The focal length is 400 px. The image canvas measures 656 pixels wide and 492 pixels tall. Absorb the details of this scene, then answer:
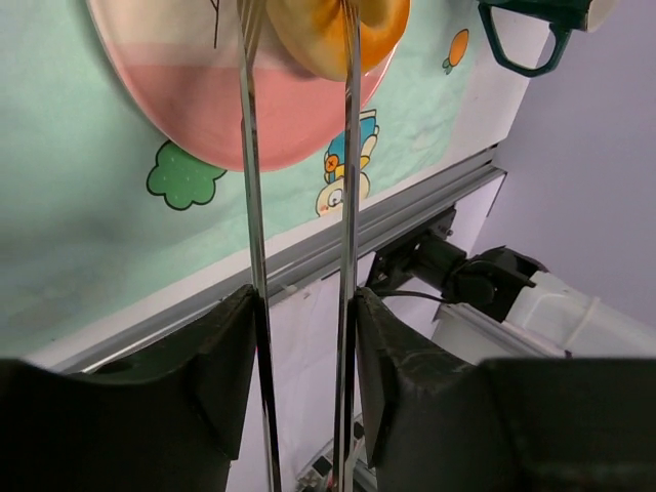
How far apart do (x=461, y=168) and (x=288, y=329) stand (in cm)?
37.3

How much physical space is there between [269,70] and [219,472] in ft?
0.636

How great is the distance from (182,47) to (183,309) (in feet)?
0.549

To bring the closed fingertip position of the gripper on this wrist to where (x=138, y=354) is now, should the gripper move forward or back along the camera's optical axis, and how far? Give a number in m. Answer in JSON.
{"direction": "back", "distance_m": 0.064}

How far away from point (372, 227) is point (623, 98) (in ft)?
1.436

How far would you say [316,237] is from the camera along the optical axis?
0.360 metres

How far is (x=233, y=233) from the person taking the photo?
274mm

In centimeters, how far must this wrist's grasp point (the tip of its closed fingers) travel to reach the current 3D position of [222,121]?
11.6

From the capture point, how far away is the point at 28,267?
0.596ft

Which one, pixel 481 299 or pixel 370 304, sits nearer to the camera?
pixel 370 304

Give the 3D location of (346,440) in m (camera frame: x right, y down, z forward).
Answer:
(0.009, 0.061, 0.128)

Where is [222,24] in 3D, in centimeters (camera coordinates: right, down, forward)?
(-4.6, -10.6, 18.7)

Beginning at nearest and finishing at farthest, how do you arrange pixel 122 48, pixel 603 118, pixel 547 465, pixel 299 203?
pixel 547 465 < pixel 122 48 < pixel 299 203 < pixel 603 118

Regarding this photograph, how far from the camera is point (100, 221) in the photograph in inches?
7.73

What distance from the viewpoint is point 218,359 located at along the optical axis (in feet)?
0.337

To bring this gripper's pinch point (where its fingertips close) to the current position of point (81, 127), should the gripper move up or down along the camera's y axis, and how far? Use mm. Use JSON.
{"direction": "up", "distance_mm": 68}

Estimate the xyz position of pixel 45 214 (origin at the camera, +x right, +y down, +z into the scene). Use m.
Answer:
(-0.121, -0.015, 0.175)

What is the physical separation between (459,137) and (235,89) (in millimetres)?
358

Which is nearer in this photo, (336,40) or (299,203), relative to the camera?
(336,40)

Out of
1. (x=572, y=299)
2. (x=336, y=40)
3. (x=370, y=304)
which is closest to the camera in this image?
(x=370, y=304)

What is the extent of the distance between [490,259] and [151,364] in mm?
456

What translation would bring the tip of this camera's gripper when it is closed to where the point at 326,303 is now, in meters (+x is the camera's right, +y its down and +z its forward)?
(0.012, 0.041, 0.286)

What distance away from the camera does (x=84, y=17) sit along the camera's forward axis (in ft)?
0.486

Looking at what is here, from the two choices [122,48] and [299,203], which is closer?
[122,48]

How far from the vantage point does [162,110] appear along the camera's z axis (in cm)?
18.3

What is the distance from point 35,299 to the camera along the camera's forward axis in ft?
0.630

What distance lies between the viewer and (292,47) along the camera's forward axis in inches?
7.81
